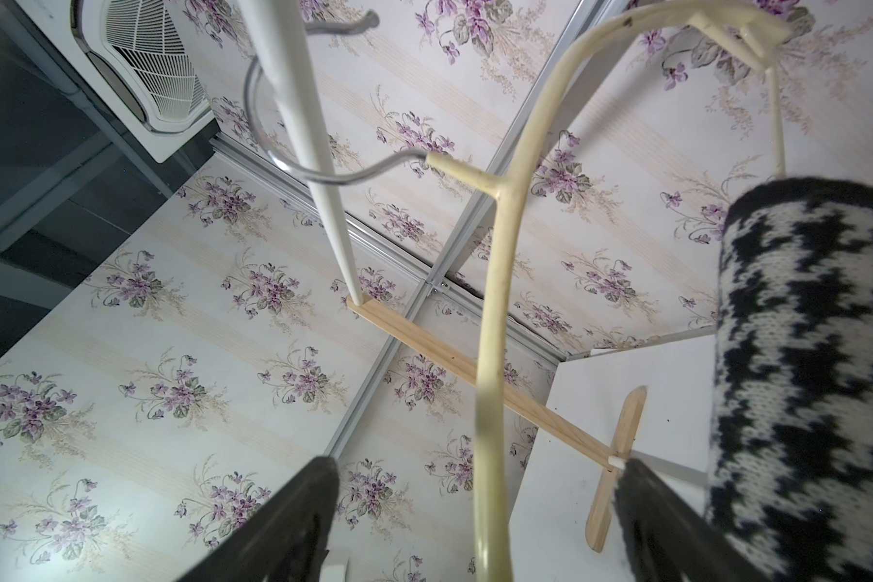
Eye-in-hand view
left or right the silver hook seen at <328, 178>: Left
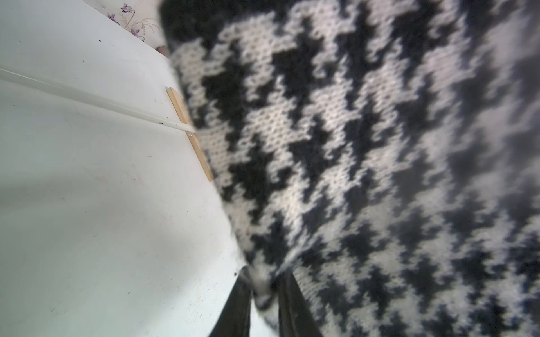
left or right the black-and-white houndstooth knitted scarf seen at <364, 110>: Right
